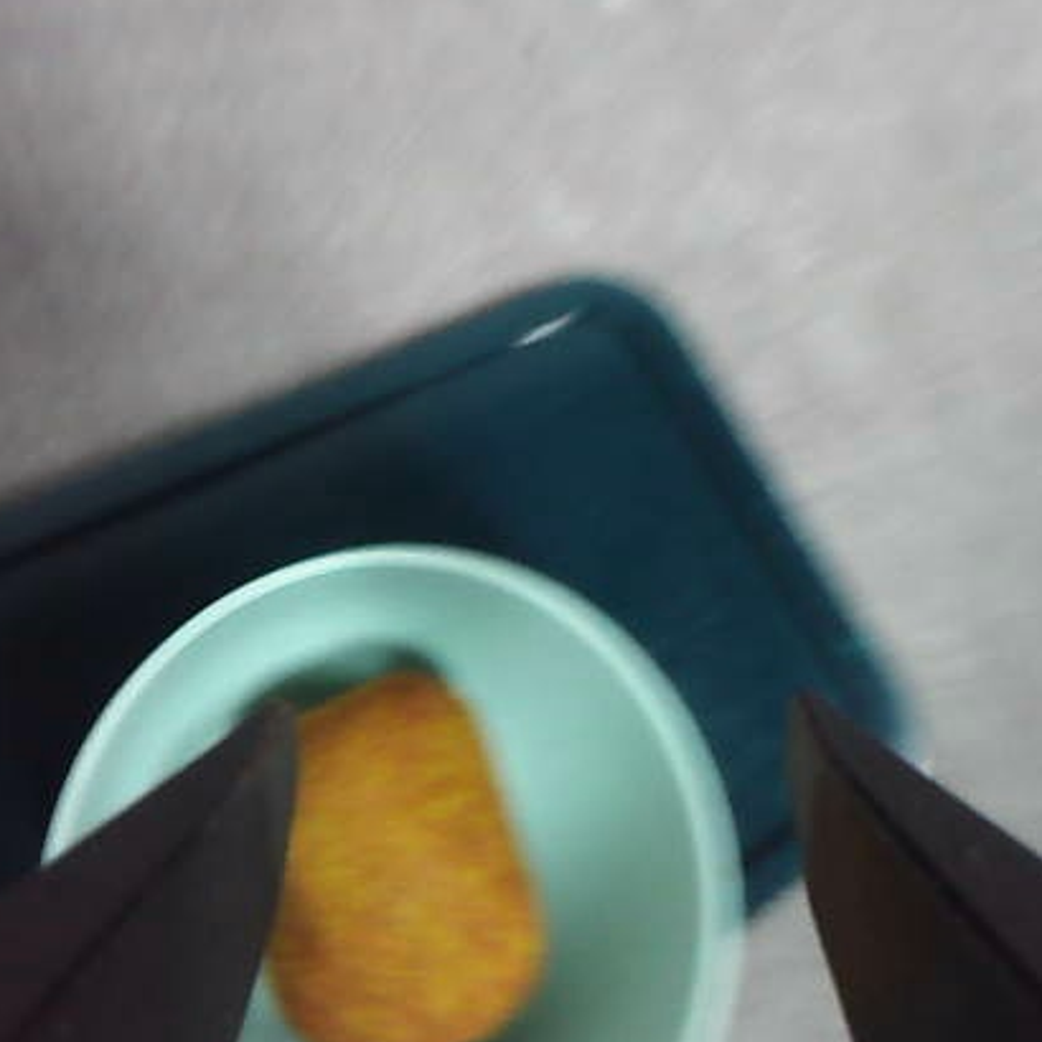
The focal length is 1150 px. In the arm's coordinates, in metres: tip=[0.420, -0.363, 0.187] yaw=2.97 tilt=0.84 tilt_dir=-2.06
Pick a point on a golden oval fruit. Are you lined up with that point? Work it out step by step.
Golden oval fruit: at (402, 862)
Spot straight below the gripper: (365, 846)
Gap right in the image ≈ 0.008 m
Gap up in the image ≈ -0.003 m
Image right, in the arm's axes = (cos(yaw), sin(yaw)) = (cos(2.97), sin(2.97)) = (-0.985, 0.171)
Image up, in the arm's axes = (-sin(yaw), cos(yaw)) = (-0.171, -0.985)
Move = gap right * image right + gap up * image up = 0.008 * (-0.985, 0.171) + (-0.003) * (-0.171, -0.985) = (-0.007, 0.004) m
Goal = tip + move = (0.420, -0.363) + (-0.007, 0.004) = (0.413, -0.359) m
Distance to move = sqrt((-0.007)^2 + 0.004^2) = 0.008 m
Lined up (within 0.02 m)? 0.008 < 0.02, so yes
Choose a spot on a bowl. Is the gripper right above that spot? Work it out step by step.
Bowl: at (664, 743)
Spot straight below the gripper: (365, 846)
Gap right in the image ≈ 0.057 m
Gap up in the image ≈ 0.020 m
Image right, in the arm's axes = (cos(yaw), sin(yaw)) = (cos(2.97), sin(2.97)) = (-0.985, 0.171)
Image up, in the arm's axes = (-sin(yaw), cos(yaw)) = (-0.171, -0.985)
Move = gap right * image right + gap up * image up = 0.057 * (-0.985, 0.171) + 0.020 * (-0.171, -0.985) = (-0.060, -0.010) m
Goal = tip + move = (0.420, -0.363) + (-0.060, -0.010) = (0.360, -0.373) m
Distance to move = sqrt((-0.060)^2 + (-0.010)^2) = 0.061 m
Lined up (within 0.02 m)? 0.061 >= 0.02, so no
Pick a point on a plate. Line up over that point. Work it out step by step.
Plate: at (679, 456)
Spot straight below the gripper: (365, 846)
Gap right in the image ≈ 0.086 m
Gap up in the image ≈ 0.107 m
Image right, in the arm's axes = (cos(yaw), sin(yaw)) = (cos(2.97), sin(2.97)) = (-0.985, 0.171)
Image up, in the arm's axes = (-sin(yaw), cos(yaw)) = (-0.171, -0.985)
Move = gap right * image right + gap up * image up = 0.086 * (-0.985, 0.171) + 0.107 * (-0.171, -0.985) = (-0.103, -0.091) m
Goal = tip + move = (0.420, -0.363) + (-0.103, -0.091) = (0.317, -0.454) m
Distance to move = sqrt((-0.103)^2 + (-0.091)^2) = 0.137 m
Lined up before the move (within 0.02 m)? 0.137 >= 0.02, so no
